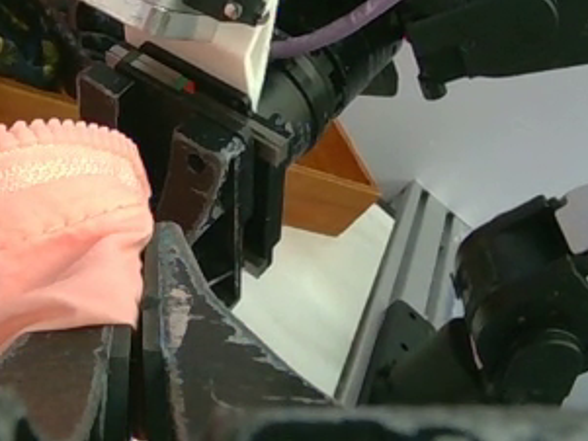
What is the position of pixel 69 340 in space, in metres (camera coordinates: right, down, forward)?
(-0.025, 0.013, 0.092)

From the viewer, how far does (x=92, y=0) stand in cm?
25.8

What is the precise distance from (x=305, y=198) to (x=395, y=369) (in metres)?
0.128

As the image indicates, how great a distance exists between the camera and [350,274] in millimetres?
616

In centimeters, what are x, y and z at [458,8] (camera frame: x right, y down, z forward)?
(6.1, -8.1, 32.9)

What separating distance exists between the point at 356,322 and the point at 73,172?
0.471 m

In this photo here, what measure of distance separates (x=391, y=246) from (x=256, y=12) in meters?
0.440

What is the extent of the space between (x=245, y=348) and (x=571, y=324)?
1.237 feet

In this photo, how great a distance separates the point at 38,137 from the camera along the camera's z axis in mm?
115

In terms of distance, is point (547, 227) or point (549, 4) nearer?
point (549, 4)

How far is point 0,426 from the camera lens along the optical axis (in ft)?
0.110

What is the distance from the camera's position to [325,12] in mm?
345

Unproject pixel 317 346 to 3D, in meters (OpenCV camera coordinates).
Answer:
(0.012, 0.075, 0.531)

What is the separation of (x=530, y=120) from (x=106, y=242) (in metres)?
0.685

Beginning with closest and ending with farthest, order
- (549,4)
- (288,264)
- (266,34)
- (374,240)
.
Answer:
1. (266,34)
2. (549,4)
3. (288,264)
4. (374,240)

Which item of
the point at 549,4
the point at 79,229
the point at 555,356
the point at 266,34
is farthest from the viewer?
the point at 555,356

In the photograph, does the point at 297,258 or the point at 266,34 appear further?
the point at 297,258

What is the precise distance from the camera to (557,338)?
17.24 inches

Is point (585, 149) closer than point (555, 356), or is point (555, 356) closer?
point (555, 356)

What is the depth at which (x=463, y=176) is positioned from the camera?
2.602ft

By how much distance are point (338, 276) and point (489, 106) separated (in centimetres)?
24.8

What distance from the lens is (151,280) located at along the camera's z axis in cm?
11.4

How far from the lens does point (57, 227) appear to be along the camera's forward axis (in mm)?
111
